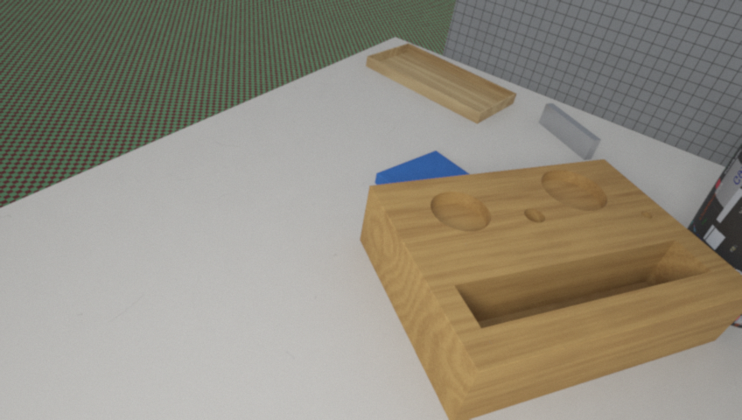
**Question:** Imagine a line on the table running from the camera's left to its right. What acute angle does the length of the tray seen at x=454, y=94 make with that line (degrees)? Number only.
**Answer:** 42

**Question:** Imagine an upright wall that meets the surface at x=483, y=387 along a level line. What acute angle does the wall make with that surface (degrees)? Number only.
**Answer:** 0

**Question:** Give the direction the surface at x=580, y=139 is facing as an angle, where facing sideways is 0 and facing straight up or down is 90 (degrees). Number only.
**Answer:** 0

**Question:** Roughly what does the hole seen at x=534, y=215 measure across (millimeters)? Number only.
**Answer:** 15

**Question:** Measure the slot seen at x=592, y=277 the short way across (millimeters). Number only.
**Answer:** 31

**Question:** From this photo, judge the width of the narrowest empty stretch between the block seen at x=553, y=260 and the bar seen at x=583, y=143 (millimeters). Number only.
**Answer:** 90

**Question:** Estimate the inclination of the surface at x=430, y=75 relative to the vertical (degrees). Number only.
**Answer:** 90

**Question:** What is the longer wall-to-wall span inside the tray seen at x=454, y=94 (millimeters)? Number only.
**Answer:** 166

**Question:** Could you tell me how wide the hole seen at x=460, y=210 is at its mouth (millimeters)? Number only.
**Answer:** 43

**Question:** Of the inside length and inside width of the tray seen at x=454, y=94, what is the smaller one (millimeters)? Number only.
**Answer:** 81

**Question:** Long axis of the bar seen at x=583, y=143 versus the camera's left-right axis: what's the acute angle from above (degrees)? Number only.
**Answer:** 66

